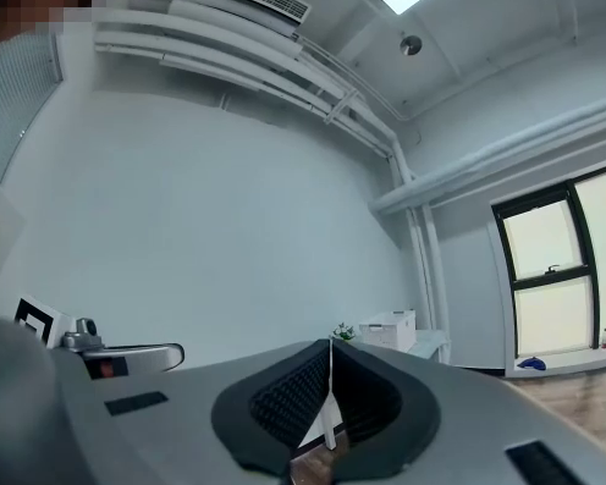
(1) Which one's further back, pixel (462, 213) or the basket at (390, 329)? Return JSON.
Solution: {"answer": "pixel (462, 213)"}
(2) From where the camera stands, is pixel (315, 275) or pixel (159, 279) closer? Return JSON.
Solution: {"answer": "pixel (159, 279)"}
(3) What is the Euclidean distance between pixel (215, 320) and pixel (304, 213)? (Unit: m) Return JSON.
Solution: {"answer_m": 1.00}
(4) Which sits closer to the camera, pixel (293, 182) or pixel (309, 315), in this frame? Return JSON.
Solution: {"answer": "pixel (309, 315)"}
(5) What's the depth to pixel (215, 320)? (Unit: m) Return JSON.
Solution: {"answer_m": 0.98}
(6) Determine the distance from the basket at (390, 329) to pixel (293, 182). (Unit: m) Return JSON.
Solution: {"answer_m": 1.28}
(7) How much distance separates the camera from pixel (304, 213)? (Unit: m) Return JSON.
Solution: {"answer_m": 1.50}
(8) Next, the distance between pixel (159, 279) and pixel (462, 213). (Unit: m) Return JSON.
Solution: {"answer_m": 2.58}
